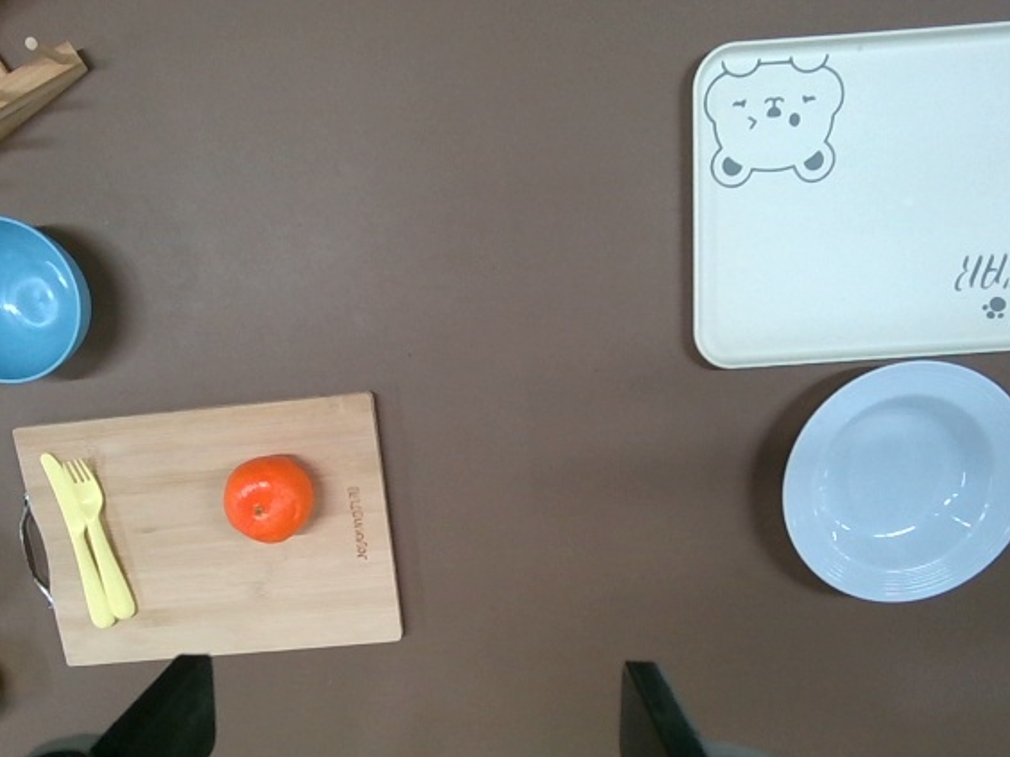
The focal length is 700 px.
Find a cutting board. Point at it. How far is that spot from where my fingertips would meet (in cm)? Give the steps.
Where the fingertips would meet: at (418, 699), depth: about 16.4 cm
Cutting board: at (215, 591), depth: about 65.3 cm
Forward = object depth - fingertip depth = 65.3 - 16.4 = 48.9 cm
Right of the fingertips: about -22.2 cm
Down from the fingertips: about 8.4 cm
Total distance = sqrt(forward^2 + right^2 + down^2) = sqrt(48.9^2 + (-22.2)^2 + 8.4^2) = 54.4 cm
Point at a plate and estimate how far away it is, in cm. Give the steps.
Pixel: (908, 466)
Opposite edges: (906, 364), (906, 600)
Size in pixels = 600 - 364 = 236 px
Actual size: about 22.1 cm
Depth = focal length * actual size / size in pixels = 700 * 22.1 / 236 = 65.6 cm
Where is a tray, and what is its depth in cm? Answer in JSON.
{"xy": [860, 188], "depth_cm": 58.4}
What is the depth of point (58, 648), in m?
0.680
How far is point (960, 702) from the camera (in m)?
0.682
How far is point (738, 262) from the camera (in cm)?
59.9
